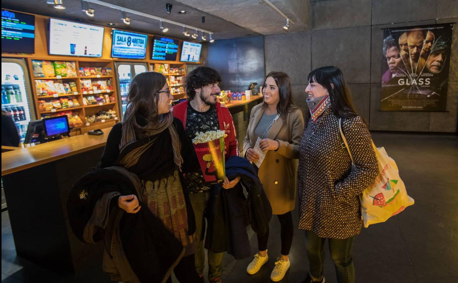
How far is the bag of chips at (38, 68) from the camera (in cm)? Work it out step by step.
Edge pixels: (36, 59), (39, 77)
Physical size ≈ 30.1 cm
Size in the image = √((39 - 36)² + (77 - 59)²) = 18 px
Focal length ≈ 300 px
Distance from the camera = focal length × physical size / size in the image = 300 × 30.1 / 18 = 501.7 cm
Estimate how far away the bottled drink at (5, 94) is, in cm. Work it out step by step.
Edge pixels: (2, 85), (5, 104)
Physical size ≈ 30.2 cm
Size in the image = √((5 - 2)² + (104 - 85)²) = 19 px
Distance from the camera = focal length × physical size / size in the image = 300 × 30.2 / 19 = 476.8 cm
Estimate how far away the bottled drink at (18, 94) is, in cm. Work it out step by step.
Edge pixels: (16, 84), (19, 102)
Physical size ≈ 30.5 cm
Size in the image = √((19 - 16)² + (102 - 84)²) = 18 px
Distance from the camera = focal length × physical size / size in the image = 300 × 30.5 / 18 = 508.3 cm
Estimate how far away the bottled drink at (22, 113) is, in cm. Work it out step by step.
Edge pixels: (20, 106), (22, 120)
Physical size ≈ 24.2 cm
Size in the image = √((22 - 20)² + (120 - 106)²) = 14 px
Distance from the camera = focal length × physical size / size in the image = 300 × 24.2 / 14 = 518.6 cm
